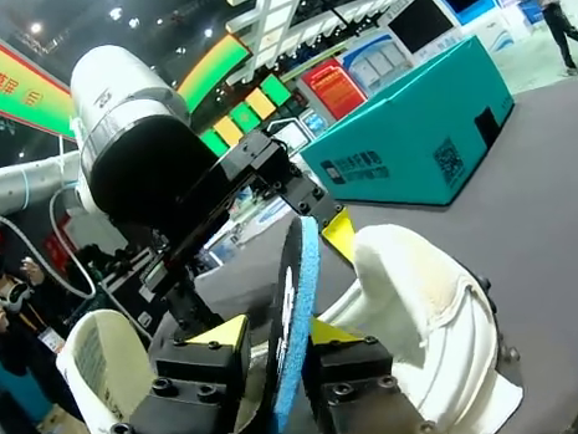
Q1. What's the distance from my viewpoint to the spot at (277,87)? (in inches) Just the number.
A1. 284.4

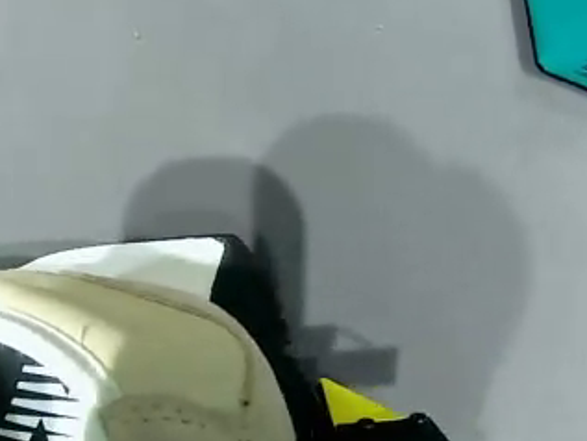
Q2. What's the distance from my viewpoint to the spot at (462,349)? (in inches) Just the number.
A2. 6.1

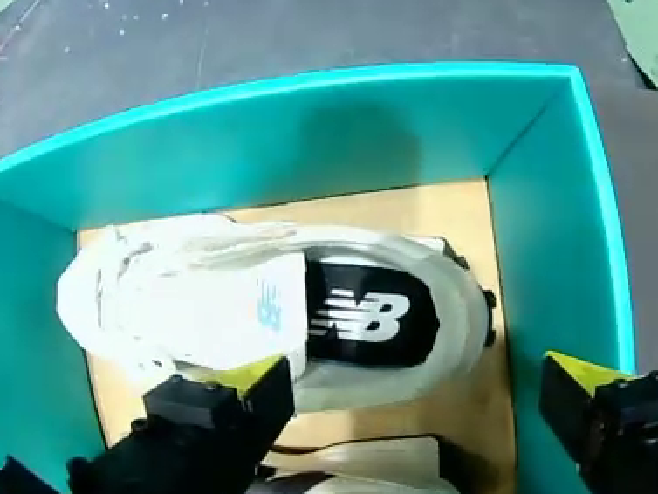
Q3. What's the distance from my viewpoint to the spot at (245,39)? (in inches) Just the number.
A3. 45.7

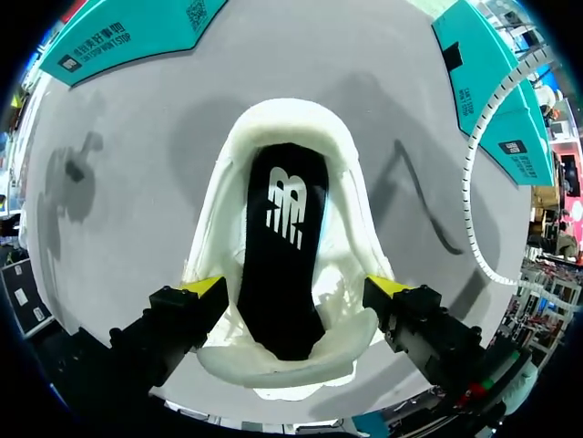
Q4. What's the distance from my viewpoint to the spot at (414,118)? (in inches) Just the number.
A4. 7.6

